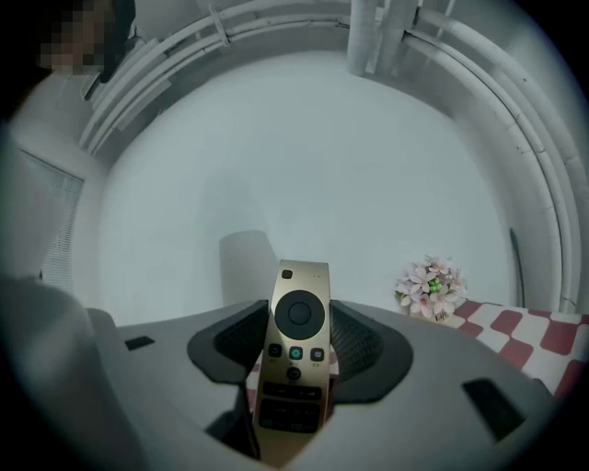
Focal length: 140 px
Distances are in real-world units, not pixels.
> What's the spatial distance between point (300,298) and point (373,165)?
That's roughly 50.5 cm.
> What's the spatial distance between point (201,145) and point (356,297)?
That's roughly 90.2 cm.
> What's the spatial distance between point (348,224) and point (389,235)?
That's roughly 13.5 cm.
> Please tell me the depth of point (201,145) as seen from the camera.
Point (201,145) sits about 53.6 cm away.
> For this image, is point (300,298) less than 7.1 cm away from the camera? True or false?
false
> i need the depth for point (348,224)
Its depth is about 39.9 cm.
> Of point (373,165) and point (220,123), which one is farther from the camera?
Point (220,123), by depth.
